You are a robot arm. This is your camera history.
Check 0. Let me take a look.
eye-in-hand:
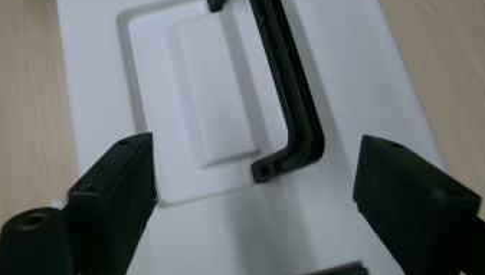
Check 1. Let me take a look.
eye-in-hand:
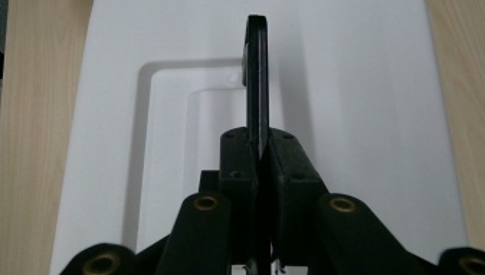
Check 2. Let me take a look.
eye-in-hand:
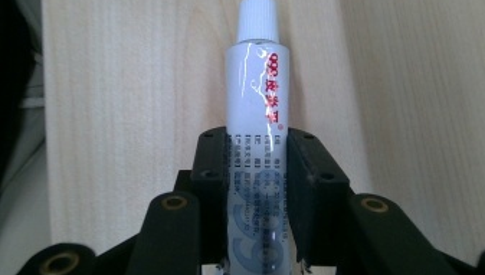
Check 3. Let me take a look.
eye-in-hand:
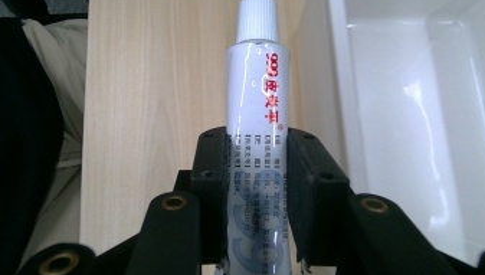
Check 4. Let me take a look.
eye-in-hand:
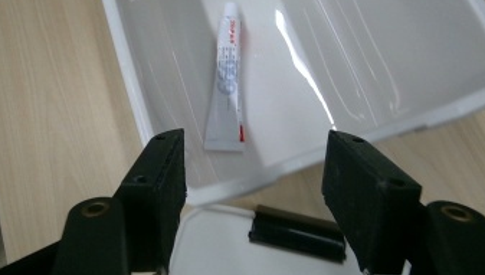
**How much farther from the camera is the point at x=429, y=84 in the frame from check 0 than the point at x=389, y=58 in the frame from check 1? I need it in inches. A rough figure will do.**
6

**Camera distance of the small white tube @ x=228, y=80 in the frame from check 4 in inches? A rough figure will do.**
11

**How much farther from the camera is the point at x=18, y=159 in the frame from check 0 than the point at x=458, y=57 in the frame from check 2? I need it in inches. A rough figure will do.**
7

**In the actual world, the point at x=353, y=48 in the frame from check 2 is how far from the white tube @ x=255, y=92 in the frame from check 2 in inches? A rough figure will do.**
2

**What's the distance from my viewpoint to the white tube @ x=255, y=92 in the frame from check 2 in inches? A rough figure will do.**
4

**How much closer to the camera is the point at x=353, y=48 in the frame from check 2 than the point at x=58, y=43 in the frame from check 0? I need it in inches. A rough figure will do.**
8

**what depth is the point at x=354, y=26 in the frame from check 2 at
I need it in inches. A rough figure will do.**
5

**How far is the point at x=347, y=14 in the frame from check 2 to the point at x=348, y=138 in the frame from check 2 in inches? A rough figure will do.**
2

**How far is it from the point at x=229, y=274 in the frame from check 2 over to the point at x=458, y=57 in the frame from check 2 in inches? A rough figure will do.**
5

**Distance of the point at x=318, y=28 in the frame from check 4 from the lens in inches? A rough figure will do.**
12

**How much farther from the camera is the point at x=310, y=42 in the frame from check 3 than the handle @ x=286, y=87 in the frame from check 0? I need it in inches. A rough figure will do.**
5

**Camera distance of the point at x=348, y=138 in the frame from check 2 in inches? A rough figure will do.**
5

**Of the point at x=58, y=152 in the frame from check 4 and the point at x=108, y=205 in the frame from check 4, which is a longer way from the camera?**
point at x=58, y=152 in the frame from check 4

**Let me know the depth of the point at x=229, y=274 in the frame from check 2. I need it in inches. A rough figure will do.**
3

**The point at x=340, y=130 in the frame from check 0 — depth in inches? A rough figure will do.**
6

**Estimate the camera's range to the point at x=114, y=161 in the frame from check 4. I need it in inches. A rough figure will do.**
11

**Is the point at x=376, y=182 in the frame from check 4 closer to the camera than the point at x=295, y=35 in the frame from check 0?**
yes

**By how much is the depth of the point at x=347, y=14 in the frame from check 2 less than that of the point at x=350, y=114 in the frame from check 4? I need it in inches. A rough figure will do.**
6

